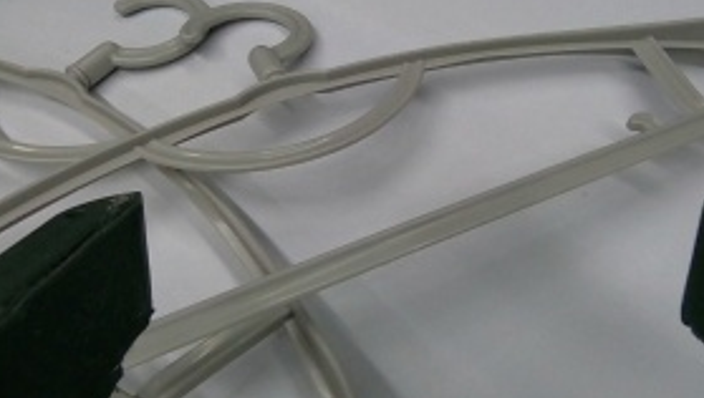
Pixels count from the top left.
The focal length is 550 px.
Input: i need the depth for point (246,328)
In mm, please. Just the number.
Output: 179
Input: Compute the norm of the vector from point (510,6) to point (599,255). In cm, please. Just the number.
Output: 14.8
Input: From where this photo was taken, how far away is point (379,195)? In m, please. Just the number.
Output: 0.220
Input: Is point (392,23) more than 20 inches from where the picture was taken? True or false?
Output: False
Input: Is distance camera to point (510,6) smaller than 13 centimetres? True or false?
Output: False
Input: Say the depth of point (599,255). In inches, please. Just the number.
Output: 7.8
